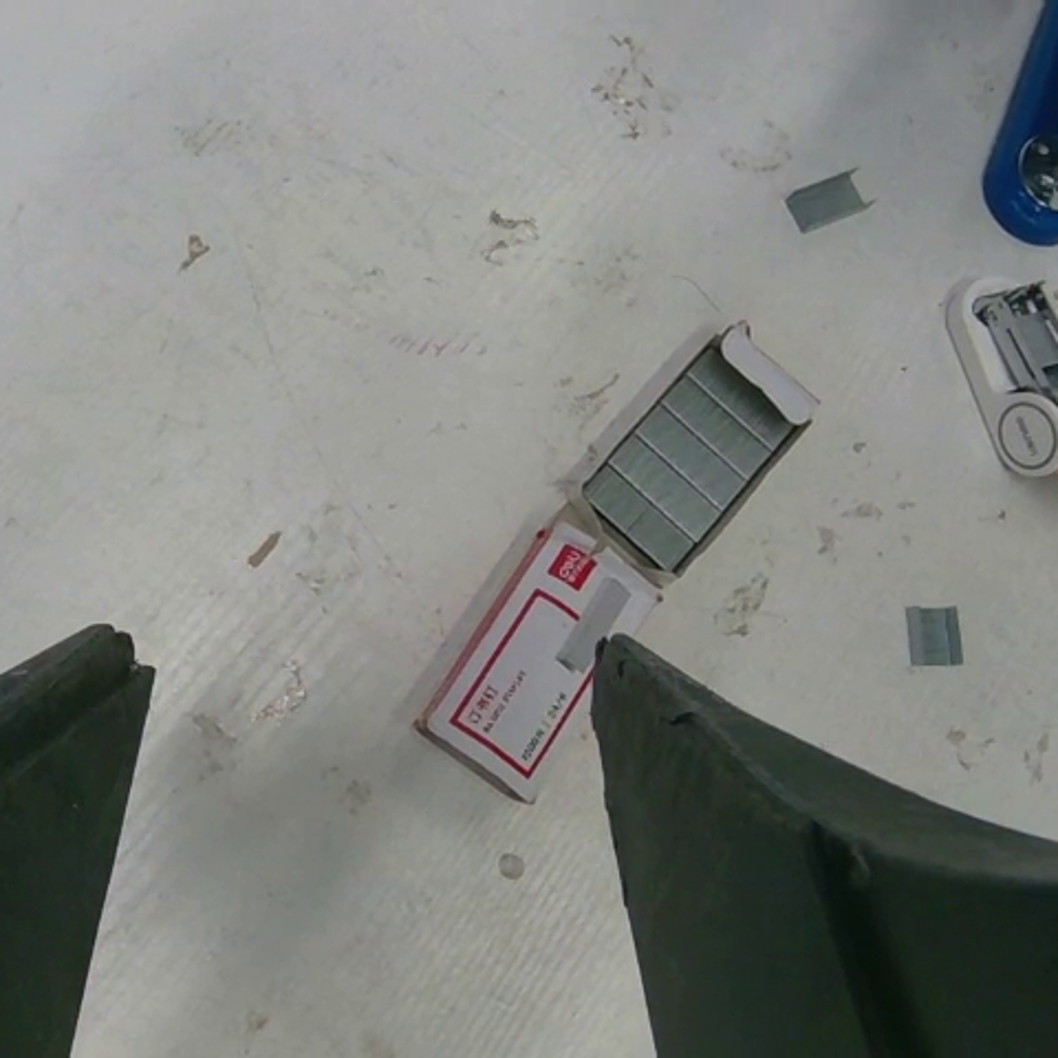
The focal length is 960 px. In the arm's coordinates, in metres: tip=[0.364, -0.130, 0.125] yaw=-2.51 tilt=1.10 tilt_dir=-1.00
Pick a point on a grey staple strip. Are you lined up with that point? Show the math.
Grey staple strip: pixel (933, 638)
Spot straight below the gripper: (328, 690)
Offset right in the image ≈ 0.181 m
Offset up in the image ≈ 0.017 m
Image right, in the arm's axes = (cos(yaw), sin(yaw)) = (cos(-2.51), sin(-2.51)) = (-0.807, -0.590)
Image up, in the arm's axes = (-sin(yaw), cos(yaw)) = (0.590, -0.807)
Move = offset right × image right + offset up × image up = 0.181 × (-0.807, -0.590) + 0.017 × (0.590, -0.807) = (-0.136, -0.121) m
New position = tip + move = (0.364, -0.130) + (-0.136, -0.121) = (0.228, -0.251) m
Length of the move = √((-0.136)² + (-0.121)²) = 0.182 m
Lined up (within 0.02 m)? 0.182 ≥ 0.02, so no
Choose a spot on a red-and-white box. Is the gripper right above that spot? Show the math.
Red-and-white box: pixel (576, 596)
Spot straight below the gripper: (328, 690)
Offset right in the image ≈ 0.064 m
Offset up in the image ≈ 0.024 m
Image right, in the arm's axes = (cos(yaw), sin(yaw)) = (cos(-2.51), sin(-2.51)) = (-0.807, -0.590)
Image up, in the arm's axes = (-sin(yaw), cos(yaw)) = (0.590, -0.807)
Move = offset right × image right + offset up × image up = 0.064 × (-0.807, -0.590) + 0.024 × (0.590, -0.807) = (-0.037, -0.057) m
New position = tip + move = (0.364, -0.130) + (-0.037, -0.057) = (0.327, -0.187) m
Length of the move = √((-0.037)² + (-0.057)²) = 0.068 m
Lined up (within 0.02 m)? 0.068 ≥ 0.02, so no
